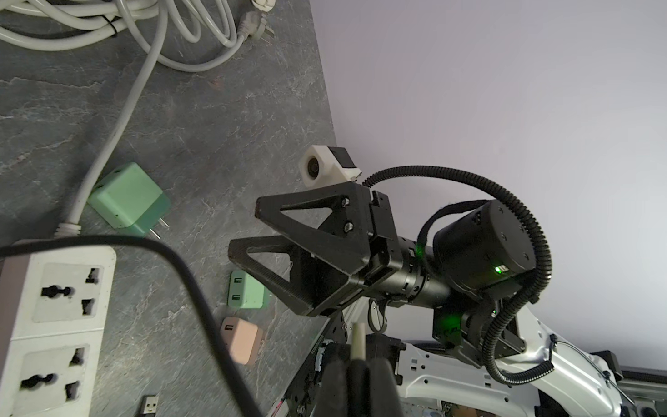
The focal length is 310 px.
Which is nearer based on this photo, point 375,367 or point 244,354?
point 375,367

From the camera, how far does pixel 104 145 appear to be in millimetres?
241

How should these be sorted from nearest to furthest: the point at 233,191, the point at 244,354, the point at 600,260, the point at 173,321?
the point at 173,321 → the point at 244,354 → the point at 233,191 → the point at 600,260

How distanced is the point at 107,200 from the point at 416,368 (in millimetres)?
412

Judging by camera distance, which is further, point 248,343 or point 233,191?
point 233,191

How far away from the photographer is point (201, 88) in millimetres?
352

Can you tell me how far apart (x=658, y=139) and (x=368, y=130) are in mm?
527

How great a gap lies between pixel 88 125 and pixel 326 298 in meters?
0.227

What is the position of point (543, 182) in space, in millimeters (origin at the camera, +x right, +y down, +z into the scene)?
(423, -49, 595)

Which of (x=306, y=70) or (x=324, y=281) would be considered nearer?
(x=324, y=281)

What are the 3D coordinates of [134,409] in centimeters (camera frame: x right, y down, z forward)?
(-16.7, 15.9, 26.9)

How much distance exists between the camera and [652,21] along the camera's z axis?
0.462m

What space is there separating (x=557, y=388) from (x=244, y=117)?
1.561 feet

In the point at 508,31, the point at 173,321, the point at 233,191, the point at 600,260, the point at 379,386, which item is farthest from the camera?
the point at 600,260

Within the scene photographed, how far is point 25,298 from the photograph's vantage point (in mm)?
190

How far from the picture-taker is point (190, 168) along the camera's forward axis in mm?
333

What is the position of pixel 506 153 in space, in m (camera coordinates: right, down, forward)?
(0.352, -0.106, 0.604)

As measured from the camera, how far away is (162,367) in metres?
0.292

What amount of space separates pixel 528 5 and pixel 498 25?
5.1 centimetres

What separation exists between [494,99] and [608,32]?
19.0 centimetres

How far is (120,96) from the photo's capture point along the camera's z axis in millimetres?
274

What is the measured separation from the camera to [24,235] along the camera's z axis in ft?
0.705

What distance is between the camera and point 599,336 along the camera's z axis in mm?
653
